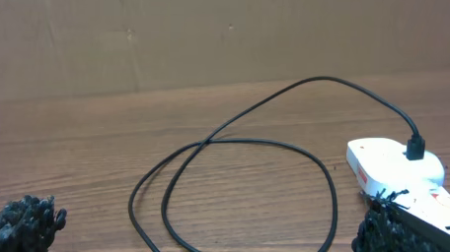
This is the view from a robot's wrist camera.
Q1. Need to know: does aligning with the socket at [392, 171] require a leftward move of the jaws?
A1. no

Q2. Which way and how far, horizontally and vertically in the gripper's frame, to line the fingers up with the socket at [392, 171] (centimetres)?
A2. right by 16.4 centimetres, then down by 11.1 centimetres

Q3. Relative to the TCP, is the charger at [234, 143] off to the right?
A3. yes

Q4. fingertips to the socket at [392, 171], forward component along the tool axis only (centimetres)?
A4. approx. 16.5 centimetres

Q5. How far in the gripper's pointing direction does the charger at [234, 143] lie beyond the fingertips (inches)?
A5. approx. 12.3 inches

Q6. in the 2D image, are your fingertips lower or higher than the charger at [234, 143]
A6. lower

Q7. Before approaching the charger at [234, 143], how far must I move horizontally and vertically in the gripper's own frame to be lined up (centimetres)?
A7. right by 3.0 centimetres, then down by 17.6 centimetres

